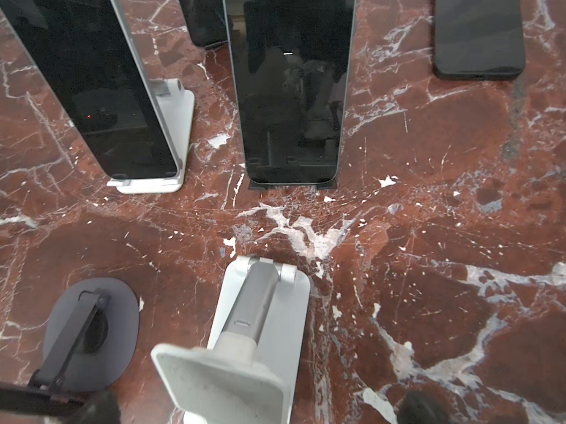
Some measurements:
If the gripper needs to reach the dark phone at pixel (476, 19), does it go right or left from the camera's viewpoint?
right
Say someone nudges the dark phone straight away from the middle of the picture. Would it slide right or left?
right
